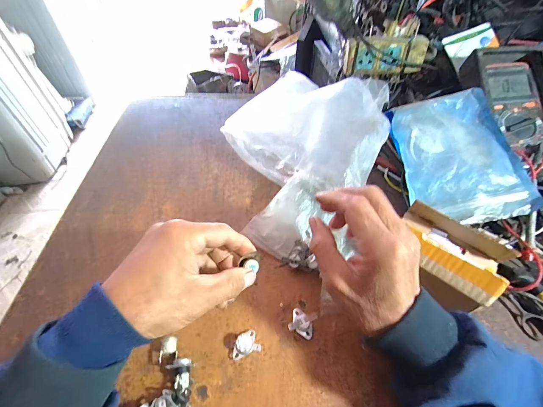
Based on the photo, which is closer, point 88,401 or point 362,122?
point 88,401

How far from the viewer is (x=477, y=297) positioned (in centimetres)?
27.4

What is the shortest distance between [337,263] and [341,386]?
0.421 feet

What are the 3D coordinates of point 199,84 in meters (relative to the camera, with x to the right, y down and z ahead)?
(-0.545, -0.900, 2.073)

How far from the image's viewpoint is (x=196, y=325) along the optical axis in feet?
0.954

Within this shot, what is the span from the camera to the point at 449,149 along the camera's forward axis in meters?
0.415

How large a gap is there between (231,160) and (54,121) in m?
1.832

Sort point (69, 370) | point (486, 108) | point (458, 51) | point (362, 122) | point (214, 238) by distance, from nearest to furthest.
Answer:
point (69, 370) < point (214, 238) < point (362, 122) < point (486, 108) < point (458, 51)

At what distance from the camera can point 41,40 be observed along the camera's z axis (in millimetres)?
1734

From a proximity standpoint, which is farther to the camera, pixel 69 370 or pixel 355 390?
pixel 355 390

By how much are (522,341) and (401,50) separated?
459 mm

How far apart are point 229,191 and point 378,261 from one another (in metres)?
0.266

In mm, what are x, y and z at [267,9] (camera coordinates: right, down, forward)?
(-35, -1686, 2390)

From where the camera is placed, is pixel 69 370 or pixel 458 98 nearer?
pixel 69 370

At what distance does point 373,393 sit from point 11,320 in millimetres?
373

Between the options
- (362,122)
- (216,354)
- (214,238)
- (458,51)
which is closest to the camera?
(214,238)

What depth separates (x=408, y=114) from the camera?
43.7 centimetres

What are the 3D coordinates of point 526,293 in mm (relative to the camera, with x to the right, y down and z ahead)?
(292, 103, 314)

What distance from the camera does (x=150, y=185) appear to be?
415mm

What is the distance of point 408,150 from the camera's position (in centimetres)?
42.0

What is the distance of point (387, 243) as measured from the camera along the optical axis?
198 millimetres

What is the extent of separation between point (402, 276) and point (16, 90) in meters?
1.972

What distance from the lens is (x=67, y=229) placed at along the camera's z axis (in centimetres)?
36.1
